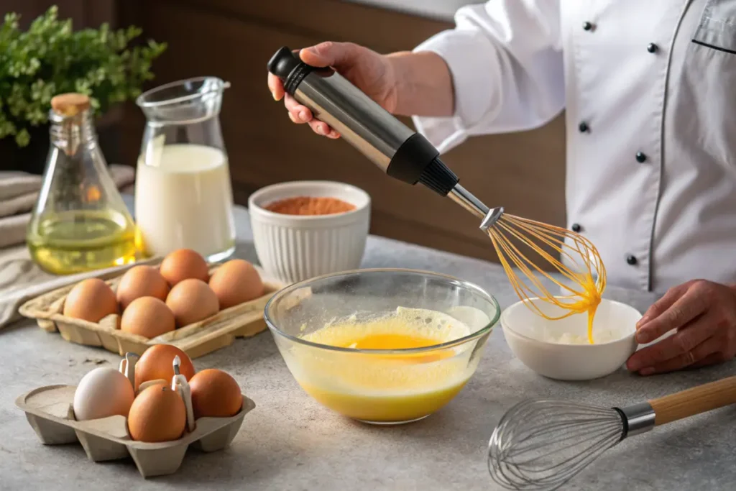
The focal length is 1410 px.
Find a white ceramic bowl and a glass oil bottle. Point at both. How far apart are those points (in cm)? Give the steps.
White ceramic bowl: pixel (571, 356), depth ~ 122.4 cm
Glass oil bottle: pixel (78, 200), depth ~ 144.9 cm
Difference in the image plane ~ 49.4 cm
Depth difference = 144.9 - 122.4 = 22.5 cm
Distance = sqrt(difference in the image plane**2 + depth difference**2) = sqrt(49.4**2 + 22.5**2) = 54.3 cm
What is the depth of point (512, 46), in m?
1.55
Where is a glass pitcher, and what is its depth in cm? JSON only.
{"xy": [184, 171], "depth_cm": 148.3}
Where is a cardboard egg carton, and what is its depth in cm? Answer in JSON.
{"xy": [136, 343], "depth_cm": 125.8}
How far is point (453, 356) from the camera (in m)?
1.15
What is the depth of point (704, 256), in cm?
144.6
